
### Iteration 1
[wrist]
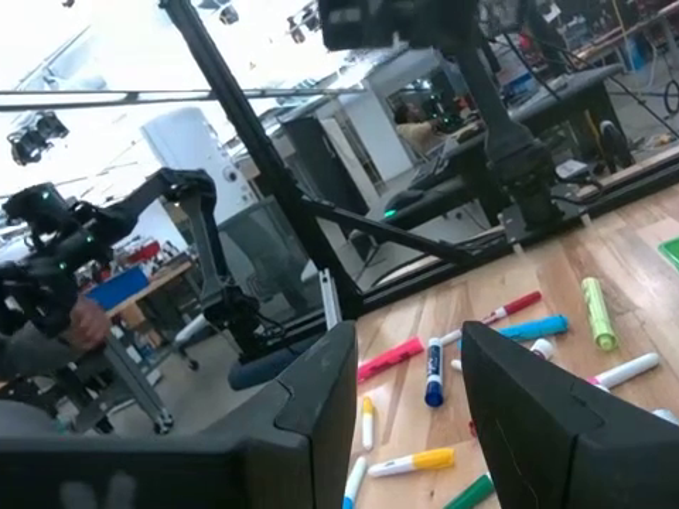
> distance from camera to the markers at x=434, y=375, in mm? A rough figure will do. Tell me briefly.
Depth: 480 millimeters.
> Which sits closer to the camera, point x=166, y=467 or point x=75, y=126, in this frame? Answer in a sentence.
Point x=166, y=467 is nearer the lens.
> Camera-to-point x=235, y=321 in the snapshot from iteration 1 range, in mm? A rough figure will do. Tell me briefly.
Roughly 919 millimeters from the viewpoint.
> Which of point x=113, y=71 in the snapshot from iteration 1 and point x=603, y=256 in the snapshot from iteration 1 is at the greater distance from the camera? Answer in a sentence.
My answer is point x=113, y=71 in the snapshot from iteration 1.

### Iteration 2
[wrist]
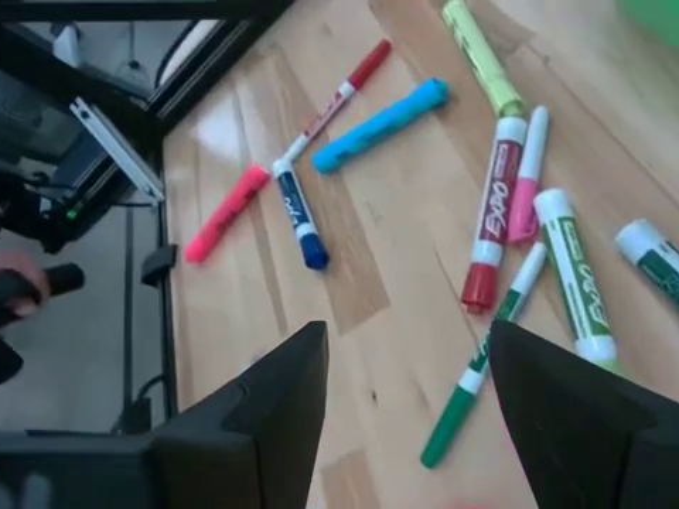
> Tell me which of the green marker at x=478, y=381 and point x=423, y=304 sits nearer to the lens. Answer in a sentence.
Pretty sure it's the green marker at x=478, y=381.
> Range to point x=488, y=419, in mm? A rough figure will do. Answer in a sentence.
Point x=488, y=419 sits about 236 millimeters away.
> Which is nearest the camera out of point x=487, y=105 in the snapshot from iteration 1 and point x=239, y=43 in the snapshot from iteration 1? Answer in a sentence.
That would be point x=487, y=105 in the snapshot from iteration 1.

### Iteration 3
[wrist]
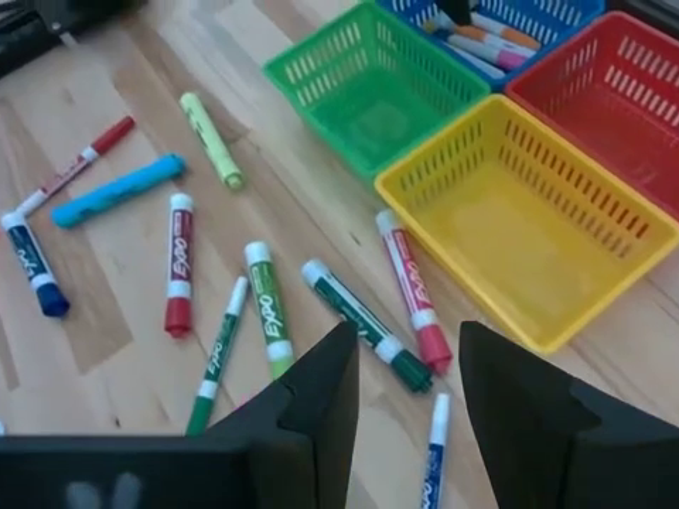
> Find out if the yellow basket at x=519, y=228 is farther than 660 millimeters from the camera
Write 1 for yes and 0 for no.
0
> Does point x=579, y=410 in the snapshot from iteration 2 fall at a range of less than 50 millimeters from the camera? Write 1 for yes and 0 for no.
0
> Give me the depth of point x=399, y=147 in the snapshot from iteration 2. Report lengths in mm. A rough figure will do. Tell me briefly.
Close to 343 millimeters.
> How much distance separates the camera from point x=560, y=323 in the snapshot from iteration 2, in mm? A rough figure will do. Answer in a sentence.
The camera is 228 millimeters from point x=560, y=323 in the snapshot from iteration 2.
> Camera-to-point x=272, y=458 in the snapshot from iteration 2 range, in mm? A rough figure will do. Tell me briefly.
Maybe 65 millimeters.
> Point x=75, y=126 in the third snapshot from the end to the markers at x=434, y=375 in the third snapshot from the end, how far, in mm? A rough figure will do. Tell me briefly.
Looks like 4563 millimeters.
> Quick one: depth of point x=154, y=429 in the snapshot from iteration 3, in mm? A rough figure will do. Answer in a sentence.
It's roughly 318 millimeters from the lens.
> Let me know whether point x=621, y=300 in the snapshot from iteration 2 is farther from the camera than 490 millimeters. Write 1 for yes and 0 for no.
0
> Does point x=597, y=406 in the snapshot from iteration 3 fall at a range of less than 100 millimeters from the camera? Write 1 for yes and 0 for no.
1
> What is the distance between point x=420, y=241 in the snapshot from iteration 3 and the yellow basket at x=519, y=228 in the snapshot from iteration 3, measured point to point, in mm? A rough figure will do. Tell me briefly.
About 76 millimeters, straight-line.
